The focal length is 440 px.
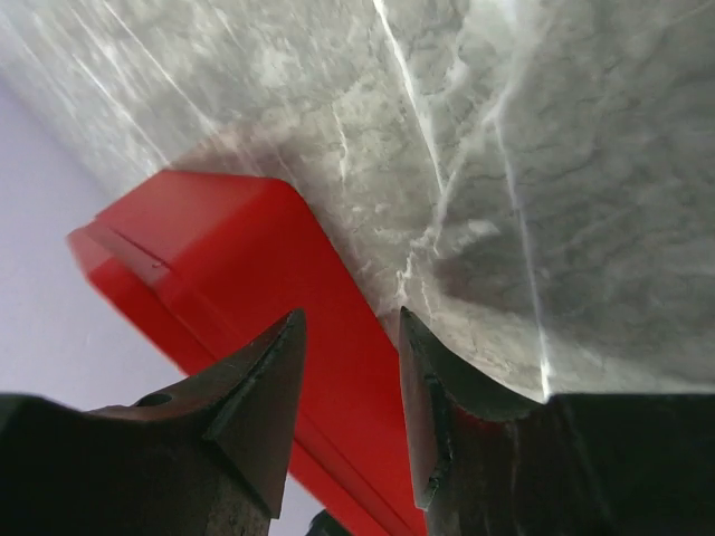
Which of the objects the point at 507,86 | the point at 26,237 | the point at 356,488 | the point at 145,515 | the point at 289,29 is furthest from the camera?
the point at 26,237

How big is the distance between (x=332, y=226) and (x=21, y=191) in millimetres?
678

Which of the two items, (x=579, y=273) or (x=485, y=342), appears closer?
(x=579, y=273)

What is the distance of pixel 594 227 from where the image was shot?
0.087 meters

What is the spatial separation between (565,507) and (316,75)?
0.111 meters

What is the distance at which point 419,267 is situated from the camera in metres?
0.148

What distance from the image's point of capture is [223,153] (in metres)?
0.202

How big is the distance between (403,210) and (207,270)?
2.91 inches

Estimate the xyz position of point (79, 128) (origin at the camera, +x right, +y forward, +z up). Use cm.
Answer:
(-28.8, 43.7, 13.8)

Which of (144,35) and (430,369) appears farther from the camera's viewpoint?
(144,35)

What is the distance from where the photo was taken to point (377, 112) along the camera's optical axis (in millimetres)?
109

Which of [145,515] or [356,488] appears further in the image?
[356,488]

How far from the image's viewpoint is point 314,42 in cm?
10.7

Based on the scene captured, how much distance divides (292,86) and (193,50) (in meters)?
0.053

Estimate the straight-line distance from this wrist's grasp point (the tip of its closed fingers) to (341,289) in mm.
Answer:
44

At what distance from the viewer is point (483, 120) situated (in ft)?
0.288

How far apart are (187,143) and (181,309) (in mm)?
114

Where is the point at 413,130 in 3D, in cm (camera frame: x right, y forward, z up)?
(1.1, 10.4, 3.2)

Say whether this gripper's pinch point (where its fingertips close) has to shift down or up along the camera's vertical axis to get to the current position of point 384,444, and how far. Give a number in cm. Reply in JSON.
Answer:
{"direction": "down", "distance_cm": 7.4}

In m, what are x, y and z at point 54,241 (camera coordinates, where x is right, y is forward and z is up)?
(-0.469, 0.654, 0.037)

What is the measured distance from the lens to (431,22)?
8.1cm

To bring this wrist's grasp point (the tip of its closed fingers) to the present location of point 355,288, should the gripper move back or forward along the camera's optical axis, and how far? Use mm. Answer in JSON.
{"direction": "forward", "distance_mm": 48}

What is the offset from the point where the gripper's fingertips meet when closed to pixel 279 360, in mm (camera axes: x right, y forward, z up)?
(-16, -42, -5)

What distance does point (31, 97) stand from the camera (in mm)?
524

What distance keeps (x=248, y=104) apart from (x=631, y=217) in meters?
0.124

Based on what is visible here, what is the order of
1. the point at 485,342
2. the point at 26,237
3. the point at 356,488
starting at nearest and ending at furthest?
the point at 485,342 → the point at 356,488 → the point at 26,237

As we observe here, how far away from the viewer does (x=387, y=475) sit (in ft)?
0.773
